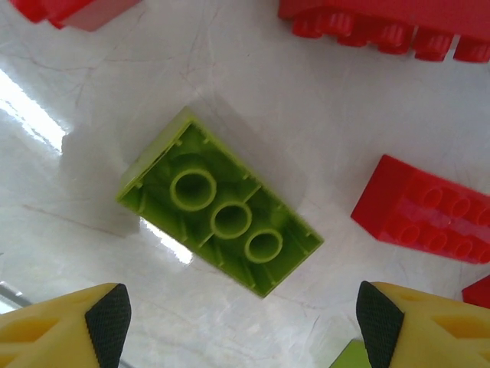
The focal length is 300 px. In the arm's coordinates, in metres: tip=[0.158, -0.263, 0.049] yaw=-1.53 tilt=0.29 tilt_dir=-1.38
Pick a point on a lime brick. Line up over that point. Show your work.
Lime brick: pixel (220, 221)
Spot straight below the gripper: (232, 273)
Error right in the picture ≈ -0.003 m
Error up in the picture ≈ 0.019 m
Picture right, in the arm's axes = (cos(yaw), sin(yaw)) = (cos(-1.53), sin(-1.53)) = (0.041, -0.999)
Picture up, in the arm's axes = (-sin(yaw), cos(yaw)) = (0.999, 0.041)
Move = error right × picture right + error up × picture up = -0.003 × (0.041, -0.999) + 0.019 × (0.999, 0.041) = (0.019, 0.004) m
Target = tip + move = (0.158, -0.263) + (0.019, 0.004) = (0.177, -0.259) m
Length of the move = √(0.019² + 0.004²) = 0.019 m
Already lined up (within 0.02 m)? 0.019 < 0.02, so yes
